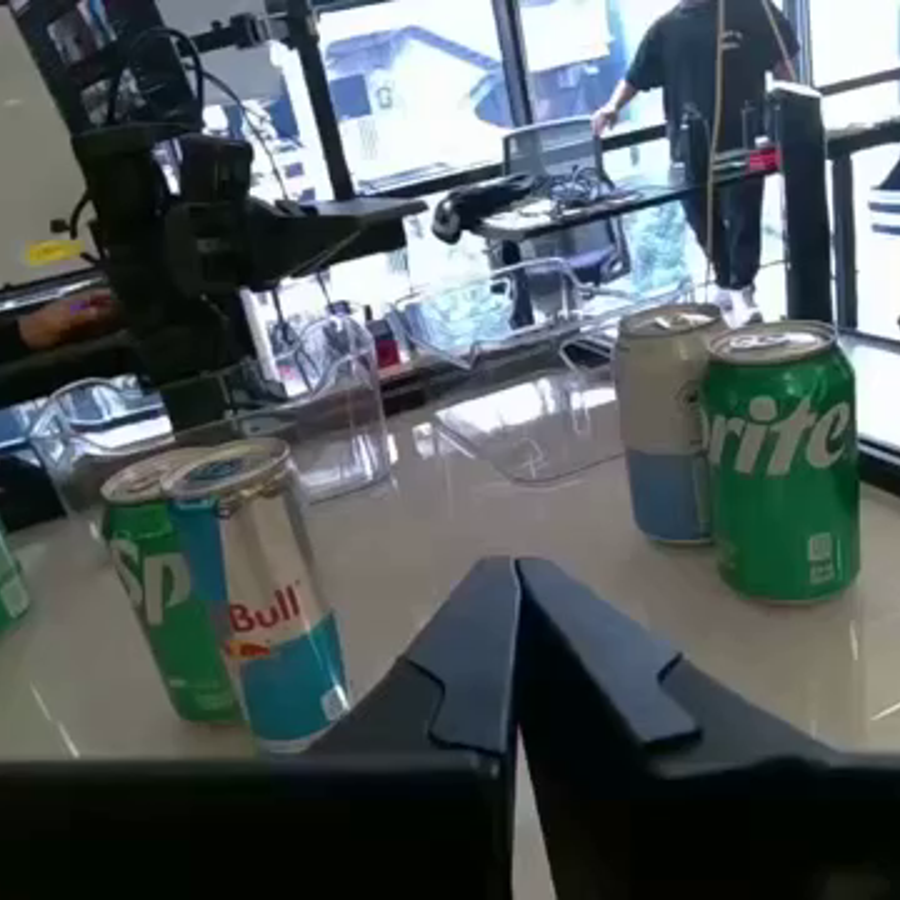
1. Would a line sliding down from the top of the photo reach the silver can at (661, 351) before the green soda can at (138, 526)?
Yes
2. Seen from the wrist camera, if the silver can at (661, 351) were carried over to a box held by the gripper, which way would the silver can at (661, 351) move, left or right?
Left
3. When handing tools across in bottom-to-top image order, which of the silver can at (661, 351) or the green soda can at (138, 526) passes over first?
The green soda can
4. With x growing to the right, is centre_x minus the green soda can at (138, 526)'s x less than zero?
No
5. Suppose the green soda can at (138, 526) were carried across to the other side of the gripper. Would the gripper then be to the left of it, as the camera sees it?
Yes
